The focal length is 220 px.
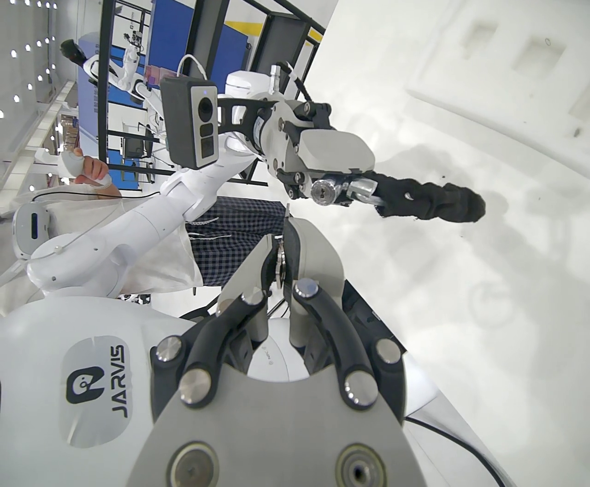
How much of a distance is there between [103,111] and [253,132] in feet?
2.628

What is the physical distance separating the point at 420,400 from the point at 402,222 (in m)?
0.635

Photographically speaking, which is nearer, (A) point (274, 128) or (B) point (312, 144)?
(B) point (312, 144)

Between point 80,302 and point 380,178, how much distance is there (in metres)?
0.358

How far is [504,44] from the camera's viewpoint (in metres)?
0.277

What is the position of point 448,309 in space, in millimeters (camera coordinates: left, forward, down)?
(-284, 377, 142)

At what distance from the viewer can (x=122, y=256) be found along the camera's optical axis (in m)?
0.405

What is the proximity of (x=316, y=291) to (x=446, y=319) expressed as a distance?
427mm

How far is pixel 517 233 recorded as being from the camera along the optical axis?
306 mm

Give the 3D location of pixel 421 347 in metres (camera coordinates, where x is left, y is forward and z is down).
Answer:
(-0.258, 0.411, 0.230)

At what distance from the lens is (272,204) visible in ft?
3.181

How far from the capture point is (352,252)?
1.721 ft

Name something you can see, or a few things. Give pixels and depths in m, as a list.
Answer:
- keyhole (322, 192): 0.151 m

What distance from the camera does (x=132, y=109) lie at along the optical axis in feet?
11.407

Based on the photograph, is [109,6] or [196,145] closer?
[196,145]

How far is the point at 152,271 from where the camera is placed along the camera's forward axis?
0.649 meters

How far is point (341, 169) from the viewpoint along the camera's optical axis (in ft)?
0.495

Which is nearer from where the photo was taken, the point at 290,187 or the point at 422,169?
the point at 290,187
